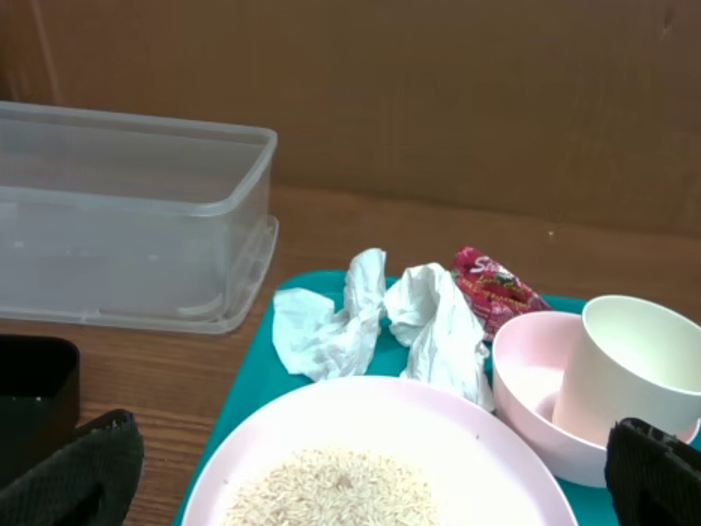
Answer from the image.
**Could you estimate how far the spot at <287, 272> is from the camera? In inches, please. Use a full sentence.**
From where the picture was taken, the spot at <287, 272> is about 17.8 in away.

**Please tell me the depth of the spot at <30, 21> as seen from the camera. In inches, please. Use a full sentence.**
Measured from the camera, the spot at <30, 21> is 22.5 in away.

**Say how much deeper the spot at <257, 220> sits than the spot at <284, 468>. In inches, please. Use a full sentence.**
Along the optical axis, the spot at <257, 220> lies beyond the spot at <284, 468> by 6.7 in.

**I'd like the distance from the camera to the spot at <68, 117>. In inches, please. Tell me briefly.**
The depth of the spot at <68, 117> is 18.1 in.

**Guess how far the spot at <329, 191> is from the lens. In inches, please. Tell me briefly.**
The spot at <329, 191> is at a depth of 24.5 in.

**Quick sanity check: the spot at <364, 320> more than 9 in out from the camera?**
Yes.

